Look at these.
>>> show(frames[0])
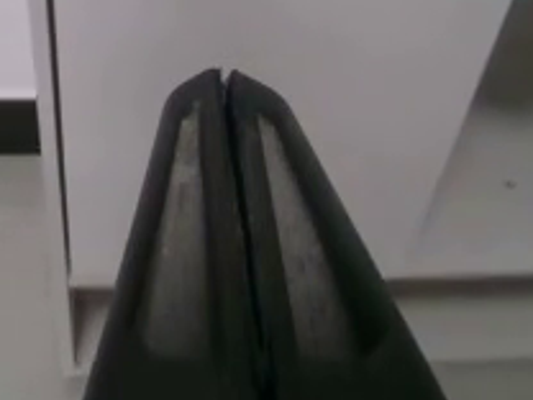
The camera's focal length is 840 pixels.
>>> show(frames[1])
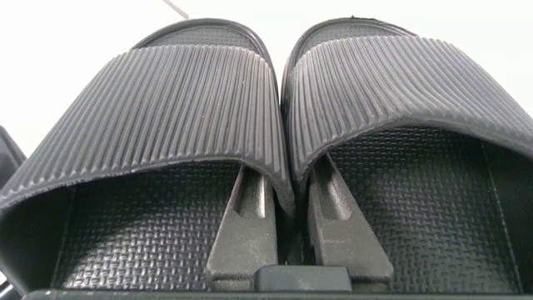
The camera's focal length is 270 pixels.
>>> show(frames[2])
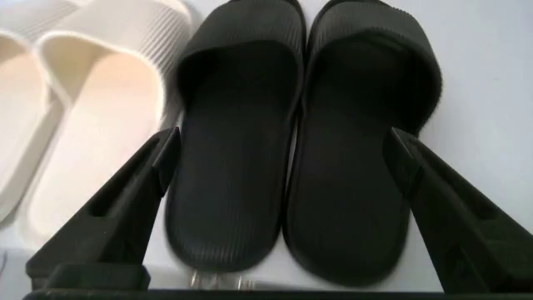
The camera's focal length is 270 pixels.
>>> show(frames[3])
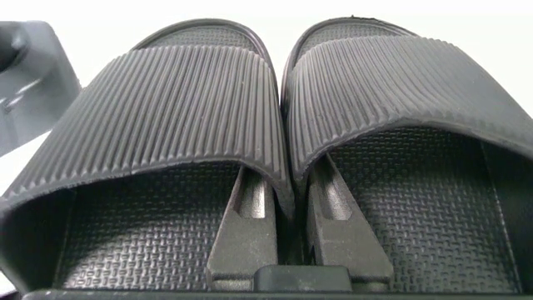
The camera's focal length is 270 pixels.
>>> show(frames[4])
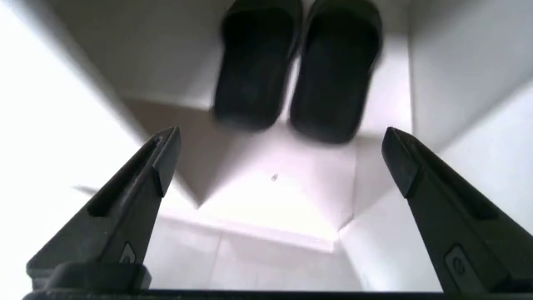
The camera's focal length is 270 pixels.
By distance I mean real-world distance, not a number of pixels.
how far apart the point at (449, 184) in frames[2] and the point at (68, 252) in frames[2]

4 inches

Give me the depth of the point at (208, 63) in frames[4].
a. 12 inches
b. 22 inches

a

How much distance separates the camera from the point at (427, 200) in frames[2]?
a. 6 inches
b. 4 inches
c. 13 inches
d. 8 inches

b

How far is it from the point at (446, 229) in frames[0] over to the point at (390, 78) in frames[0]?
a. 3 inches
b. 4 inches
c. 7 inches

c

